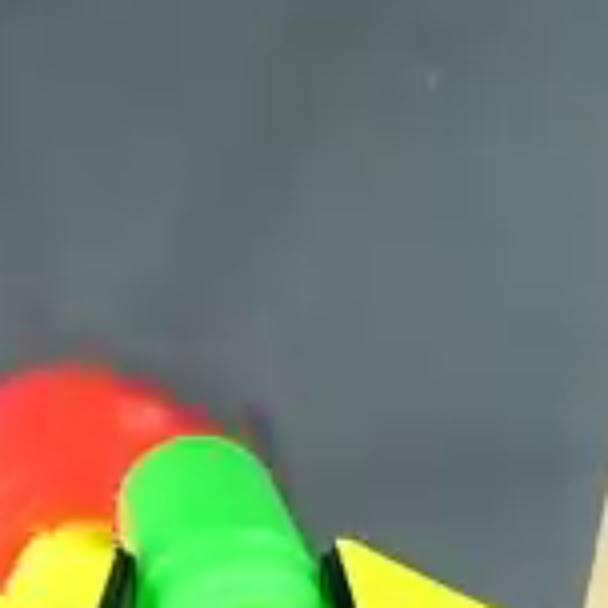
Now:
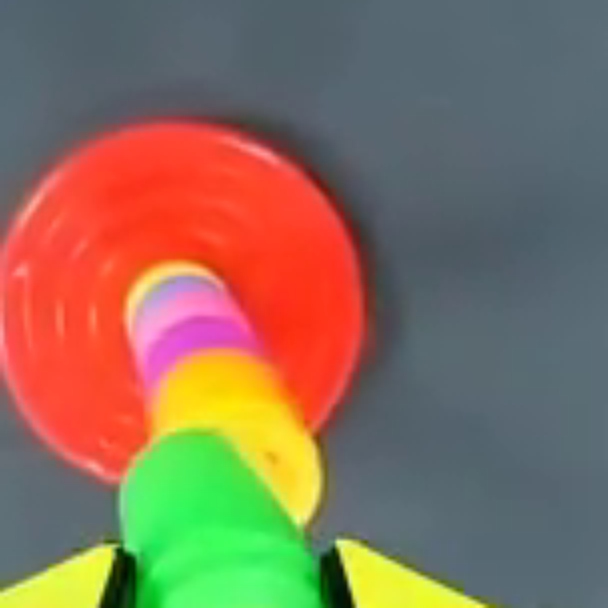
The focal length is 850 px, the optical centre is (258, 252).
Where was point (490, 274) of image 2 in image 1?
[405, 533]
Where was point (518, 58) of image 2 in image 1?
[458, 304]
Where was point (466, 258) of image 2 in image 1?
[380, 517]
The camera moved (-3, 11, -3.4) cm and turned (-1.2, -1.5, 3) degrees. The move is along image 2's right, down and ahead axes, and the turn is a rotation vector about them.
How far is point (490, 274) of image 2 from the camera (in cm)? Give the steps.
In image 1: (405, 533)
Lens distortion: too large to triangulate
Depth ≈ 41.5 cm
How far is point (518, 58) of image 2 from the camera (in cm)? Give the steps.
In image 1: (458, 304)
Lens distortion: too large to triangulate
Depth ≈ 40.9 cm
